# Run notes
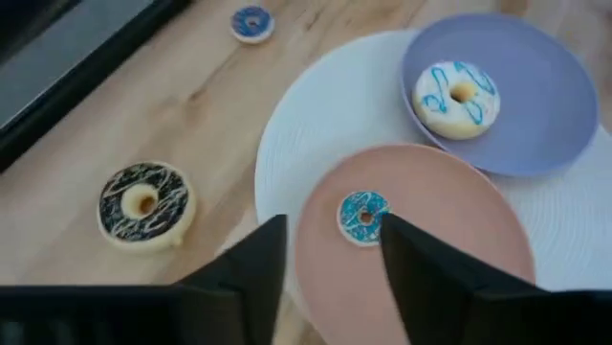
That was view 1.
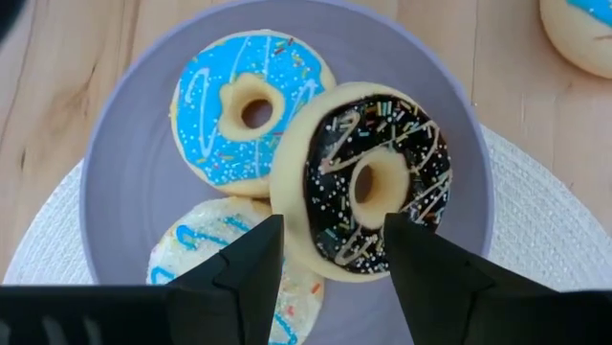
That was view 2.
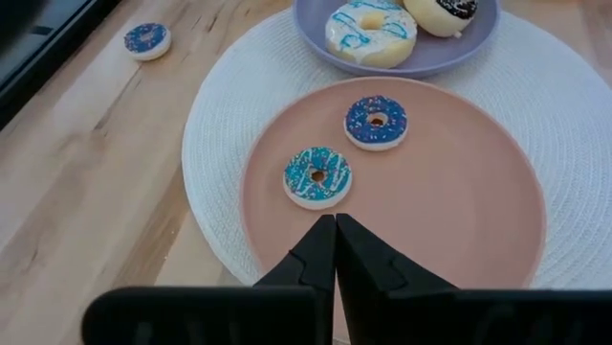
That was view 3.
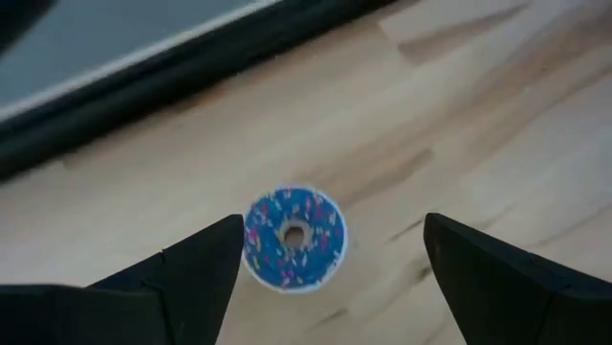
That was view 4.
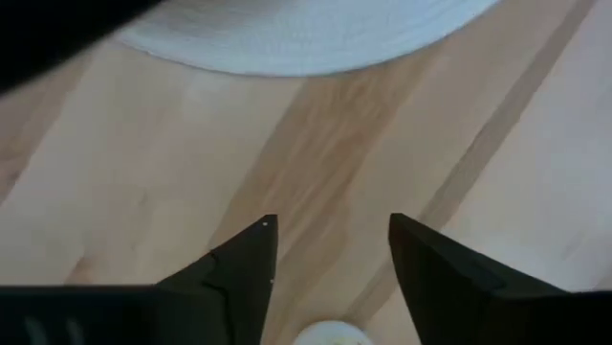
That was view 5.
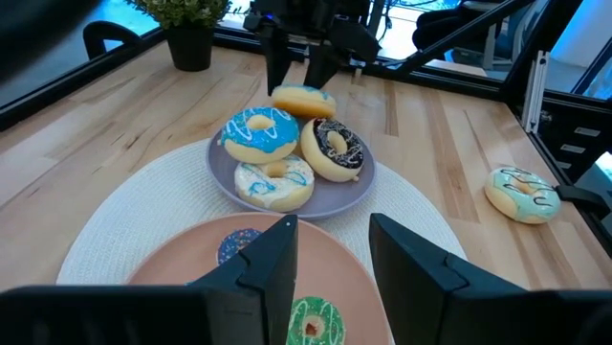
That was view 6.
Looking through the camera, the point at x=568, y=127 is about 638 millimetres away.
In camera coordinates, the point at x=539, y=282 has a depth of 307 millimetres.
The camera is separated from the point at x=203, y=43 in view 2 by 162 millimetres.
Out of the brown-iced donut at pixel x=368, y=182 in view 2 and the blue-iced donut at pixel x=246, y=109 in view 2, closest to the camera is the brown-iced donut.
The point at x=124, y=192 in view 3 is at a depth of 249 millimetres.
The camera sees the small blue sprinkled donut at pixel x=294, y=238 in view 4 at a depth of 130 millimetres.
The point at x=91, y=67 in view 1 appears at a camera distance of 323 millimetres.
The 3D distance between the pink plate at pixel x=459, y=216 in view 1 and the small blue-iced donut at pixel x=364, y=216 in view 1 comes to 90 millimetres.
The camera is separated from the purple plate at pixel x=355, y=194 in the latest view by 341 millimetres.
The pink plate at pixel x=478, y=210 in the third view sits 209 millimetres from the camera.
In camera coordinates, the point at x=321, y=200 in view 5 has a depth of 164 millimetres.
